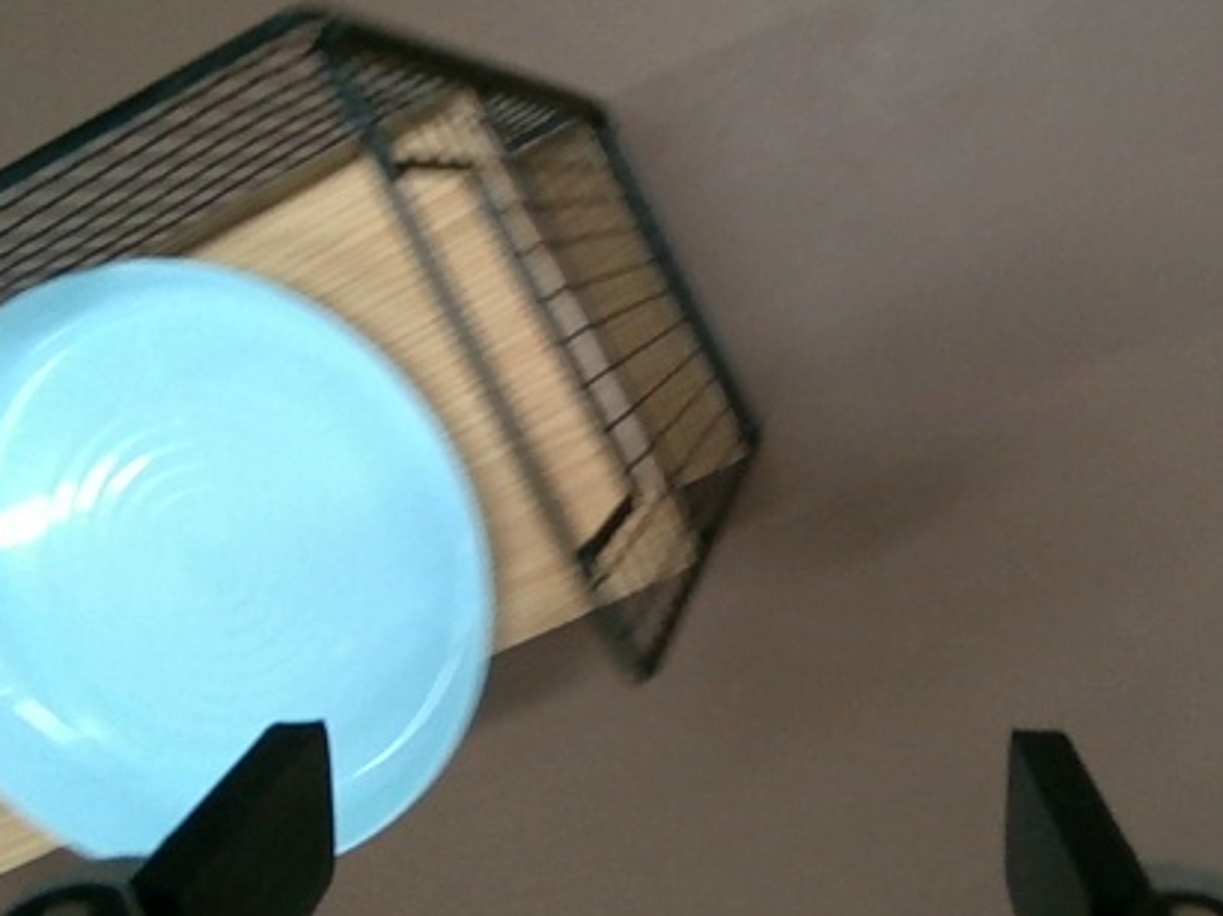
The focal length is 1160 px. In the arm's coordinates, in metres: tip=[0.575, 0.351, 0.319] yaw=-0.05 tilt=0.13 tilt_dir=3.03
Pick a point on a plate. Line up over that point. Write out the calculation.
Plate: at (185, 527)
Going straight down, the gripper lands at: (822, 399)
Offset right in the image ~ -0.173 m
Offset up in the image ~ -0.011 m
Image right, in the arm's axes = (cos(yaw), sin(yaw)) = (cos(-0.05), sin(-0.05)) = (0.999, -0.050)
Image up, in the arm's axes = (-sin(yaw), cos(yaw)) = (0.050, 0.999)
Move = offset right * image right + offset up * image up = -0.173 * (0.999, -0.050) + (-0.011) * (0.050, 0.999) = (-0.173, -0.002) m
Goal = tip + move = (0.575, 0.351) + (-0.173, -0.002) = (0.402, 0.349) m
Length of the move = sqrt((-0.173)**2 + (-0.002)**2) = 0.173 m
Lined up before moving (within 0.02 m)? 0.173 >= 0.02, so no
